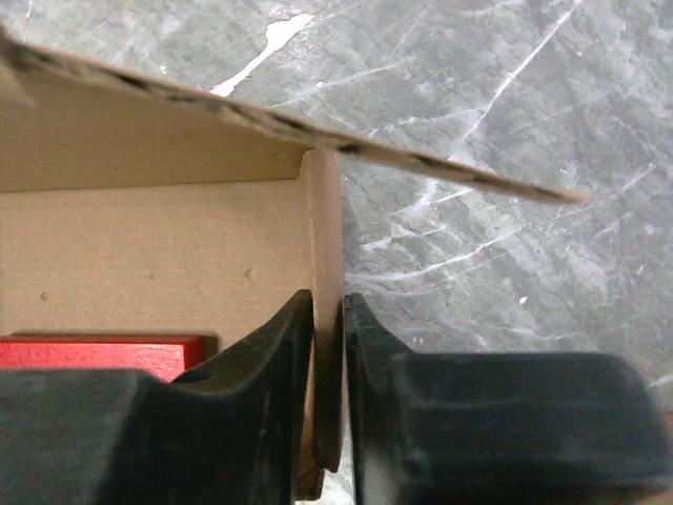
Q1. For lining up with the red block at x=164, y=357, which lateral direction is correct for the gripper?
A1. left

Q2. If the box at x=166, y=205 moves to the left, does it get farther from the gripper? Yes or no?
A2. yes

